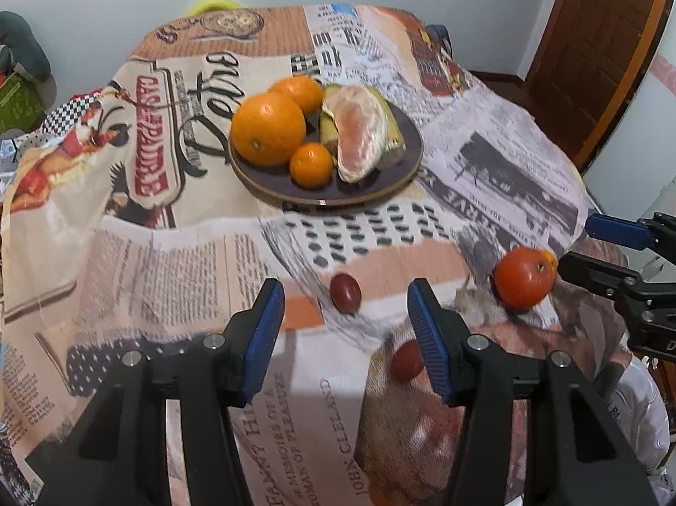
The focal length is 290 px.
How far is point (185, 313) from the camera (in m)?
0.170
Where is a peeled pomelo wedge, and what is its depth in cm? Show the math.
Pixel: (358, 114)
Opposite edges: (338, 137), (387, 124)
Apparent span = √((387 - 338)² + (137 - 124)²) = 51 px
Physical span ≈ 4.3 cm
Distance = focal length · physical span / apparent span = 290 · 4.3 / 51 = 24.5 cm
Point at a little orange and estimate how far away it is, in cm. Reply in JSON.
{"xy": [302, 89], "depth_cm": 27.0}
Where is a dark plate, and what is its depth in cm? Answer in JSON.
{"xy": [273, 181], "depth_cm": 24.9}
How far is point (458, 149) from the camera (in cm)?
32.2
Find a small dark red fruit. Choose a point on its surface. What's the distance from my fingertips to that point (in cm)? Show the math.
Where the fingertips would meet: pixel (347, 286), depth ≈ 13.1 cm
Small dark red fruit: pixel (345, 289), depth ≈ 18.7 cm
Forward = object depth - fingertip depth = 18.7 - 13.1 = 5.6 cm
Right of the fingertips ≈ -0.1 cm
Down from the fingertips ≈ 1.7 cm
Total distance = √(forward² + right² + down²) = √(5.6² + (-0.1)² + 1.7²) = 5.9 cm
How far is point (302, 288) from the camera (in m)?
0.197
